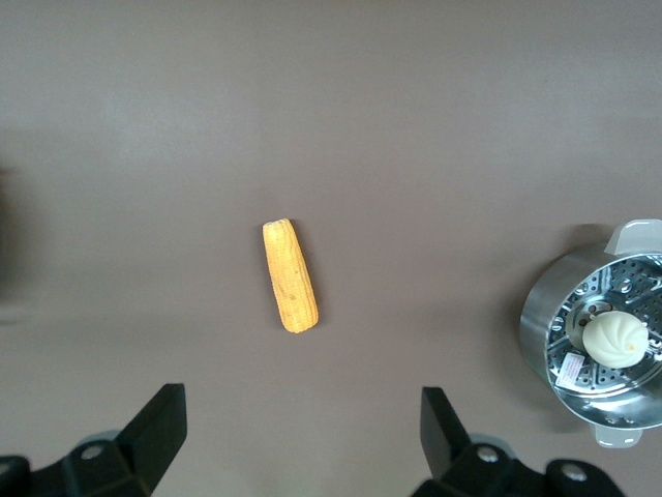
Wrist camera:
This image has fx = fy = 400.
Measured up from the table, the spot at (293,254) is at 4.2 cm.
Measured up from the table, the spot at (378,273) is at 0.0 cm.
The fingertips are 40.2 cm off the table.
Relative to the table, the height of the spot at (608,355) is 4.9 cm.
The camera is 55.0 cm above the table.
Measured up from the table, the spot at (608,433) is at 7.3 cm.
